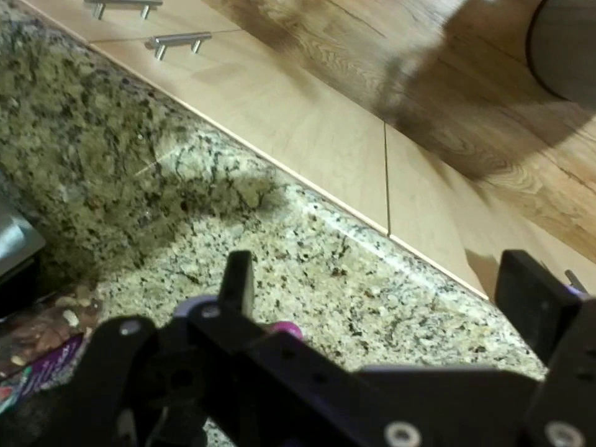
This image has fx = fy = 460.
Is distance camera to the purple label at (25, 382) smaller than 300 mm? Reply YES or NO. NO
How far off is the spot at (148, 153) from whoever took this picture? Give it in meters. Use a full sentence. Along the camera's viewing axis, the spot at (148, 153) is 0.420 m out.
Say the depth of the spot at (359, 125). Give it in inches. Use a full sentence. The camera sees the spot at (359, 125) at a depth of 31.5 in.
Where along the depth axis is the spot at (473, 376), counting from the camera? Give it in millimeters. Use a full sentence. From the viewpoint of this photo, the spot at (473, 376) is 96 mm away.
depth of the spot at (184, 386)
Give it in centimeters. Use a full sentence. The spot at (184, 386) lies at roughly 11.5 cm from the camera.
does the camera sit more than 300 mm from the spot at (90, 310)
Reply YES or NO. YES
